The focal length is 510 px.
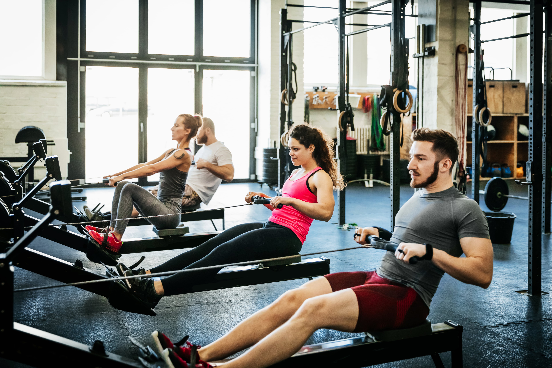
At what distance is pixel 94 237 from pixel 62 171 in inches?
204

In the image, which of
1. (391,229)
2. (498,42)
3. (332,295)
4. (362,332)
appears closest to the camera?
(332,295)

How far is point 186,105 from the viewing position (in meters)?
9.03

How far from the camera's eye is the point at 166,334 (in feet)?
8.05

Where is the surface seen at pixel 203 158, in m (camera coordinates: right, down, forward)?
(-0.58, -0.20, 4.07)

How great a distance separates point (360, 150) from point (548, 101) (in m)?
5.79

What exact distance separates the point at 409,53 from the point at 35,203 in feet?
21.5

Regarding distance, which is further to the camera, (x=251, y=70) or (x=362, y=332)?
(x=251, y=70)

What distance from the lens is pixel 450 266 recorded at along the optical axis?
1581mm

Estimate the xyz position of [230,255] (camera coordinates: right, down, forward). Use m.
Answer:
(-0.21, 0.33, 2.33)

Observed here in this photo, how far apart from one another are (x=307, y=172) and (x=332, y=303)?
3.62ft

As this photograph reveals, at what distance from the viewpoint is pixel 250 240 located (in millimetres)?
2383

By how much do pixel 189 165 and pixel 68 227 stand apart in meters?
2.23

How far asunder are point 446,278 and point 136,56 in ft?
22.6

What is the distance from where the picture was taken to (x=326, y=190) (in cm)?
247

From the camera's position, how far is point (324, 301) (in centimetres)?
159

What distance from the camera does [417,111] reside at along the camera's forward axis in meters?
6.12

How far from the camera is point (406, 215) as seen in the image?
1.86 metres

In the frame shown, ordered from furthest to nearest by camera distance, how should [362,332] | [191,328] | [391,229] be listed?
[391,229] > [191,328] > [362,332]

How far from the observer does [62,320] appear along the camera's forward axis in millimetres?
2604

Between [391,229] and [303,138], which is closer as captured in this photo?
[303,138]

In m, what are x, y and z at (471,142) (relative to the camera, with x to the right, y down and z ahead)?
(3.32, -0.70, 8.63)

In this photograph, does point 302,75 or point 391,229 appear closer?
point 391,229
